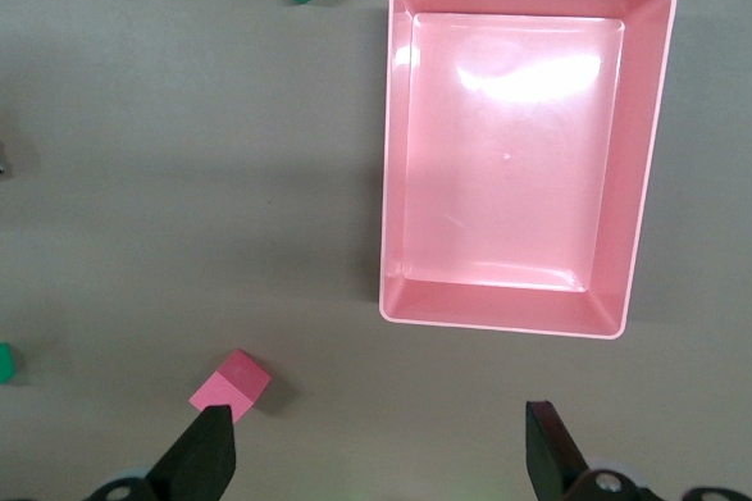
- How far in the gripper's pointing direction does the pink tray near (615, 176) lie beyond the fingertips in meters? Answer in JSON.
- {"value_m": 0.355}
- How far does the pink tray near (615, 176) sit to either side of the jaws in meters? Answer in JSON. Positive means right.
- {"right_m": 0.223}
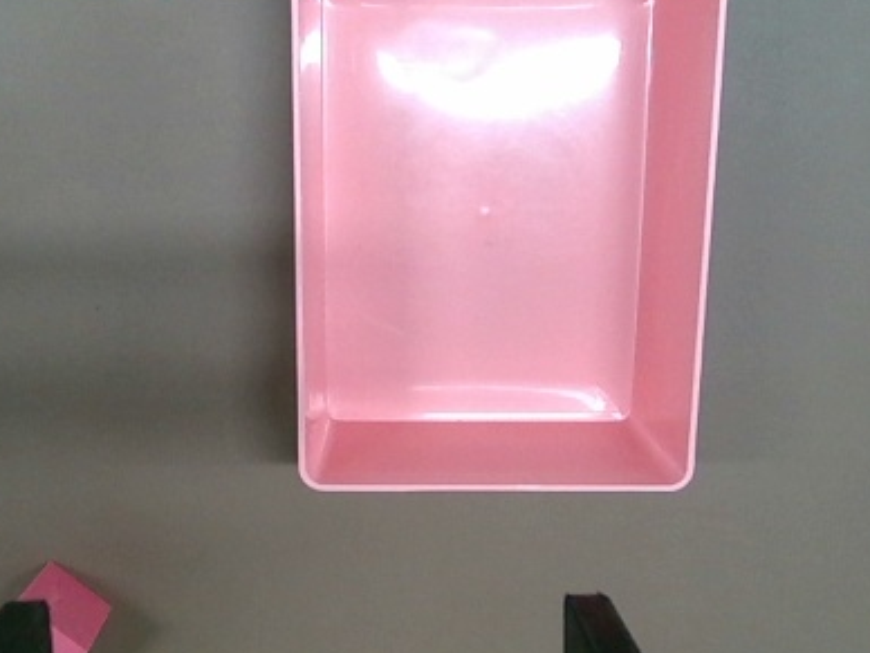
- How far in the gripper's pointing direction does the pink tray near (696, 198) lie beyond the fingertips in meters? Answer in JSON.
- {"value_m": 0.360}
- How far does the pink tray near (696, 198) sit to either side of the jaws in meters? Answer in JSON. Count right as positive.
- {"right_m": 0.210}
